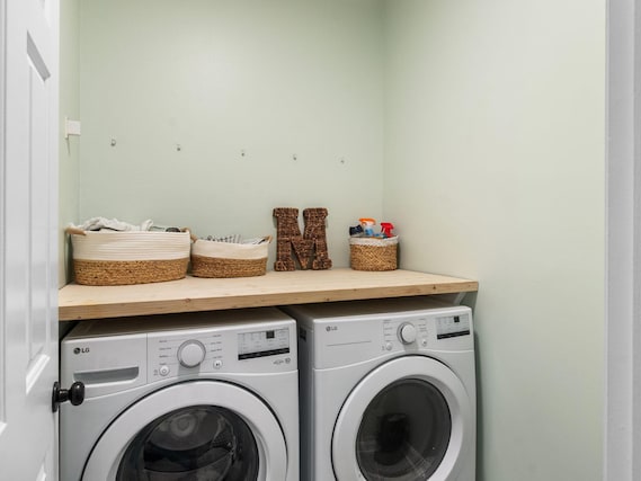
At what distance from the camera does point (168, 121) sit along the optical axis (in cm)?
181

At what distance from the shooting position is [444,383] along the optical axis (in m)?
1.41

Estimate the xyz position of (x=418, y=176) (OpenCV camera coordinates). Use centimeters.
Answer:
(45, -30, 188)

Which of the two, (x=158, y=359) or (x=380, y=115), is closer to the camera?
(x=158, y=359)

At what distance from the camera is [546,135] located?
49.2 inches

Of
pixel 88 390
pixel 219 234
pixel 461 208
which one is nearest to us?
pixel 88 390

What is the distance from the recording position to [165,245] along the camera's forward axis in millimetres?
1484

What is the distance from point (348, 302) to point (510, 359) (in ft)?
1.97

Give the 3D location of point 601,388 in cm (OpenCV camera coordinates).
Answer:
(76, 40, 111)

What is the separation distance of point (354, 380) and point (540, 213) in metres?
0.79

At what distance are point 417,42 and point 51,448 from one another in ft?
6.51

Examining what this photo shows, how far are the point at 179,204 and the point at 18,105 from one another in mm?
1276

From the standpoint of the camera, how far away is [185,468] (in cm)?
124

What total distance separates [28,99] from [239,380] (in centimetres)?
86

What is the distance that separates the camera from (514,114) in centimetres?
136

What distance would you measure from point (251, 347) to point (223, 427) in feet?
0.90

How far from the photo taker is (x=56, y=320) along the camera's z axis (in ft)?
3.03

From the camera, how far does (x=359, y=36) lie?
216cm

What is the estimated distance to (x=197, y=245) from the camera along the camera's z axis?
65.0 inches

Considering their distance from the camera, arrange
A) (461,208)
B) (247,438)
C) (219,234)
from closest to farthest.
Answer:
1. (247,438)
2. (461,208)
3. (219,234)

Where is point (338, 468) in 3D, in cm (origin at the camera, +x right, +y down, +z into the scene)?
(6, 72, 129)

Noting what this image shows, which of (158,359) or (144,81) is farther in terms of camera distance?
(144,81)

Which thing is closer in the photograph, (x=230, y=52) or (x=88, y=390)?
(x=88, y=390)
